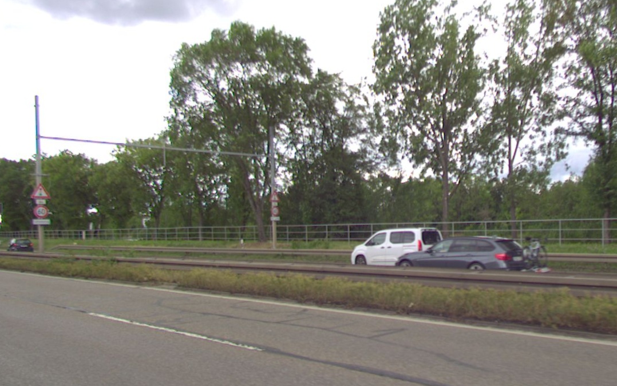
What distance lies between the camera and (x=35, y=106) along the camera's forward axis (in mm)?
30421

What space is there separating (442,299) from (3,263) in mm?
26784

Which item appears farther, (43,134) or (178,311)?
(43,134)

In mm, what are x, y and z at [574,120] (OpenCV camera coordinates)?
(14287, -3853, 29260)

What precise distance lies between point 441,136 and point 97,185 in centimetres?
5617

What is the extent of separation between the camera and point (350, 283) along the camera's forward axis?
38.9 ft

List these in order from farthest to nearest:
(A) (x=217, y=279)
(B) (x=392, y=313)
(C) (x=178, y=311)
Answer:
1. (A) (x=217, y=279)
2. (C) (x=178, y=311)
3. (B) (x=392, y=313)

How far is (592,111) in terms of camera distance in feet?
90.8

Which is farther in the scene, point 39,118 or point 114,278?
point 39,118

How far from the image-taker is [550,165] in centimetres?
3410

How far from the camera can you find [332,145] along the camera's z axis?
44.2 meters

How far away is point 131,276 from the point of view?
19.7 meters

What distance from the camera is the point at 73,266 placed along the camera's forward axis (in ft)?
76.6

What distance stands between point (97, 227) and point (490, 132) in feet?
202

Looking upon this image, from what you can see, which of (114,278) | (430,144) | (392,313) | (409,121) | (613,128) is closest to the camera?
(392,313)

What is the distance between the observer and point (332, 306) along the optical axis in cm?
1170

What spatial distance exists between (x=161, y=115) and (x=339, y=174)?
42.0 feet

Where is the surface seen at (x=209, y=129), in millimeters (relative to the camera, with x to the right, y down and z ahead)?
(-7201, -4545, 44515)

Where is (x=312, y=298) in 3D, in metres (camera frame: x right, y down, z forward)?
(0.10, 2.28, 12.67)

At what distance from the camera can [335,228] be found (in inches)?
1699

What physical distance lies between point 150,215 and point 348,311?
5812cm

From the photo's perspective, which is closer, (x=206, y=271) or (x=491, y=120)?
(x=206, y=271)

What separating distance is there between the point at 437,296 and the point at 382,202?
36.0 m
